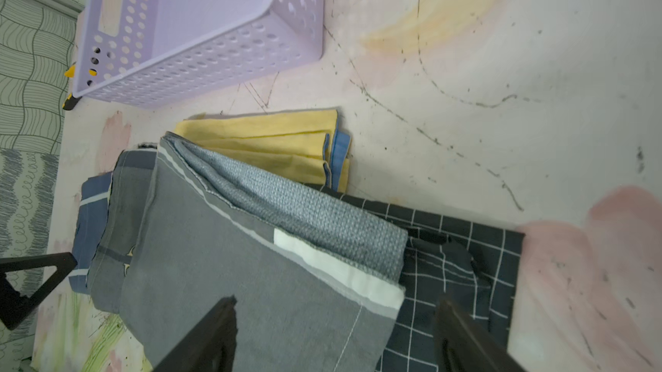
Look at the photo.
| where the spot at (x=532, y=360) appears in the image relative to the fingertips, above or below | below |
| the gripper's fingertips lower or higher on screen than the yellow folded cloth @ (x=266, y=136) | lower |
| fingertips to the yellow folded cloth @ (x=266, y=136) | 18.6 cm |
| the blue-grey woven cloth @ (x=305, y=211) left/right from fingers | left 1.9 cm |
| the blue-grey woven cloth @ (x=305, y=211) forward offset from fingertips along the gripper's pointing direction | 8.3 cm |
